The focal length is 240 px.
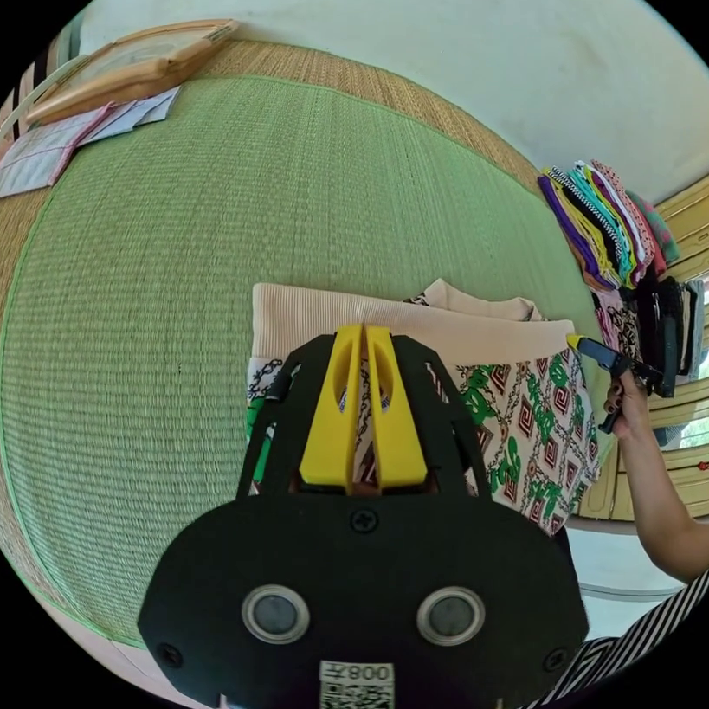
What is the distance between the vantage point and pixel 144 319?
16.8cm

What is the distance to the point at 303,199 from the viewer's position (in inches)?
9.68

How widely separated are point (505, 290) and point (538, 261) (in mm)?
205

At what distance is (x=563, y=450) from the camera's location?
0.315 m

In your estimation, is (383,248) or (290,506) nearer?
(290,506)

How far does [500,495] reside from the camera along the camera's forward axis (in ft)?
0.809

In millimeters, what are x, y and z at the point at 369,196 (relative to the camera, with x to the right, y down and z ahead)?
(18, -204, 278)

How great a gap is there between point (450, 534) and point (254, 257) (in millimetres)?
248

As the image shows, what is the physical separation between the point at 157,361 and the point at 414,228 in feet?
1.066

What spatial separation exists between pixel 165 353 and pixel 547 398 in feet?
1.651

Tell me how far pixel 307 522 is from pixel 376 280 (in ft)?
0.777

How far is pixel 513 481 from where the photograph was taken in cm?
26.4

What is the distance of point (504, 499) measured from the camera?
24.7cm

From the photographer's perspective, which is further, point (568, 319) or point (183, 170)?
point (568, 319)

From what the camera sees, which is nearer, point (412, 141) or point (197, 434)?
point (197, 434)

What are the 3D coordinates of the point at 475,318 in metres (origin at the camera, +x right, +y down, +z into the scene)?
(0.150, -0.043, 0.278)

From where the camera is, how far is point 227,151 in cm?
21.5

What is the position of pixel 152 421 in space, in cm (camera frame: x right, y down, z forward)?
(-16.6, 5.8, 15.9)

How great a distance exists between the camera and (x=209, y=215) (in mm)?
201

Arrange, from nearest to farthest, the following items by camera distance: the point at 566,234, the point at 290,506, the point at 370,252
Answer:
the point at 290,506, the point at 370,252, the point at 566,234

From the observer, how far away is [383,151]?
31.1 centimetres

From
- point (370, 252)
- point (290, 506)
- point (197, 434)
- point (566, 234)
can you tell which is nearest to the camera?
point (290, 506)

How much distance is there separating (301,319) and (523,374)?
312 mm
